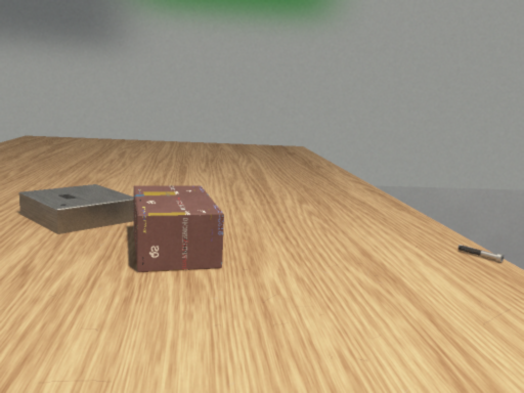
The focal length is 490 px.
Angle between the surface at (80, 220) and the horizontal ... 90 deg
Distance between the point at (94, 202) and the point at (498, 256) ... 28 cm
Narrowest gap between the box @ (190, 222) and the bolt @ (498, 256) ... 17 cm
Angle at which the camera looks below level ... 12 deg
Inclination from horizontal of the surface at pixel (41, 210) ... 90 deg
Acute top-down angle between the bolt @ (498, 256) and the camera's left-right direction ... 47 deg
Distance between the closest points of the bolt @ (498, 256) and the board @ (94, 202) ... 23 cm
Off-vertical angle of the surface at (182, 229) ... 0 deg
